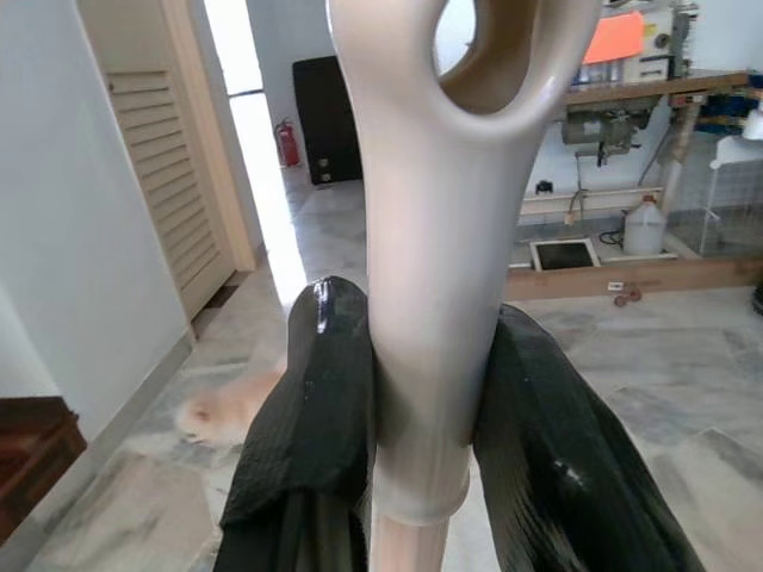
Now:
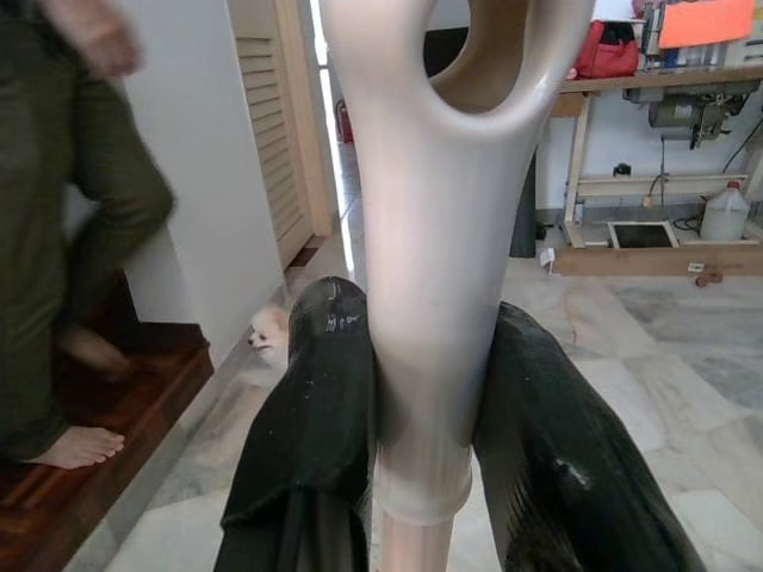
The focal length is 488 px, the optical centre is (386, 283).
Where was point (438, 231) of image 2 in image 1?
moved
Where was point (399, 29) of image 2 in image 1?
on the gripper
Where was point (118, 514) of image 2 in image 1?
out of view
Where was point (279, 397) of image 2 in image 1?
on the gripper
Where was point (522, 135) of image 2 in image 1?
on the gripper
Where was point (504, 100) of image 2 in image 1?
on the gripper
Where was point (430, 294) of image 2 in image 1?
moved
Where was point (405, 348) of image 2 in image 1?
moved
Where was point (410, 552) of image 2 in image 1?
moved
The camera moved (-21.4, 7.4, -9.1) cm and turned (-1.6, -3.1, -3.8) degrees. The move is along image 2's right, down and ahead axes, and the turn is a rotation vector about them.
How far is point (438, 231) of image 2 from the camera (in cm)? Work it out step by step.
In image 1: it moved, so can't triangulate
Depth ≈ 6.3 cm
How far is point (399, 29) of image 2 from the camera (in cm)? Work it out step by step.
In image 1: it moves with the camera, so can't triangulate
Depth ≈ 5.5 cm
